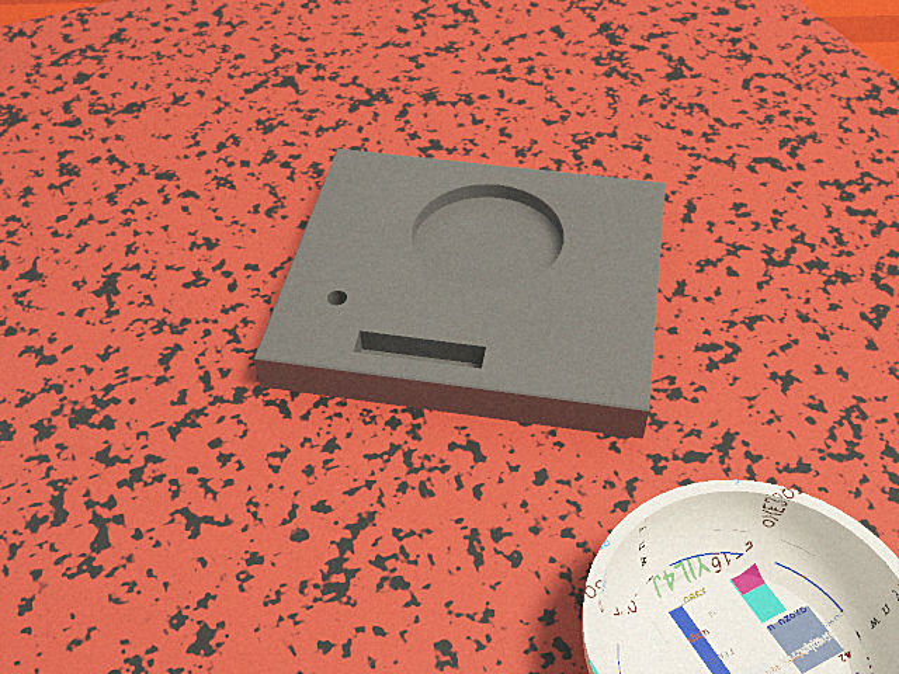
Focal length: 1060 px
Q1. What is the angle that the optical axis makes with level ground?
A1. 49°

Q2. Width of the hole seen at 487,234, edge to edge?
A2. 45 mm

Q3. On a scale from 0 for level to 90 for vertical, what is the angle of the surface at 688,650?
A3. 0°

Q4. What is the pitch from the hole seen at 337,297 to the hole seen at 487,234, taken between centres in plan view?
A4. 49 mm

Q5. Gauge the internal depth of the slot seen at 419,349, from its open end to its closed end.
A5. 8 mm

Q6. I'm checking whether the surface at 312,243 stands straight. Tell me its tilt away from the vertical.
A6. 90°

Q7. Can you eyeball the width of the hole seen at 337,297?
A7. 6 mm

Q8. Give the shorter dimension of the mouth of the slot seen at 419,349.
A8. 8 mm

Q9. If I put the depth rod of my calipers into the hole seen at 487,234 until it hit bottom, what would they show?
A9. 5 mm

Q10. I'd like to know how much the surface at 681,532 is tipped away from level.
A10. 64°

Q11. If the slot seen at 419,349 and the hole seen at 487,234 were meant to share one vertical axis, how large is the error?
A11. 48 mm

